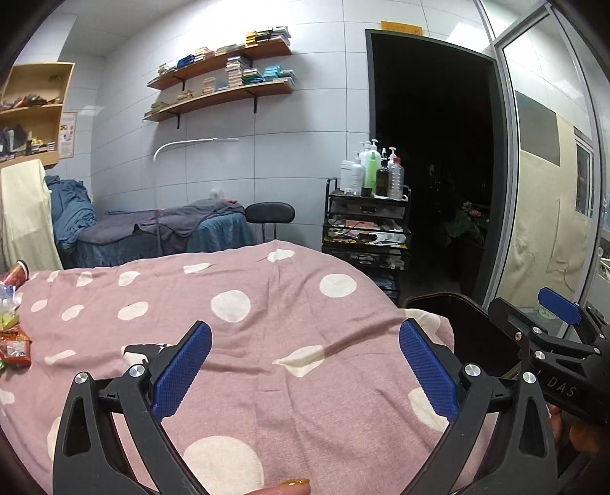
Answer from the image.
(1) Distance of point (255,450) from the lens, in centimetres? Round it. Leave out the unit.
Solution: 13
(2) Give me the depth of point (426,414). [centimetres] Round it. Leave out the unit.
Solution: 15
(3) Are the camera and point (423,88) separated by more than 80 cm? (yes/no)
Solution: Yes.
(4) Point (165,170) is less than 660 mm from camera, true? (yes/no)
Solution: No.
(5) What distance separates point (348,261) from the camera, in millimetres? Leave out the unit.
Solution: 844
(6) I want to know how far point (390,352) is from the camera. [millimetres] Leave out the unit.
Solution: 241
